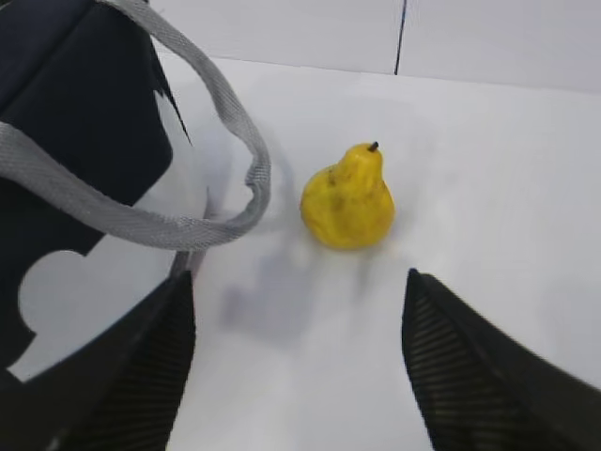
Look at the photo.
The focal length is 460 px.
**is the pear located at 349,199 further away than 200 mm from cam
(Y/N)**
Y

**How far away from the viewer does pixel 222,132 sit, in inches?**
About 19.5 in

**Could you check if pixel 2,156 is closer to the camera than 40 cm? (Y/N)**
Y

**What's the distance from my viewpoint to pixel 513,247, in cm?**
About 36.6 cm

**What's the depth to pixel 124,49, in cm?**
About 22.8 cm

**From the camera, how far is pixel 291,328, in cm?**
About 33.0 cm

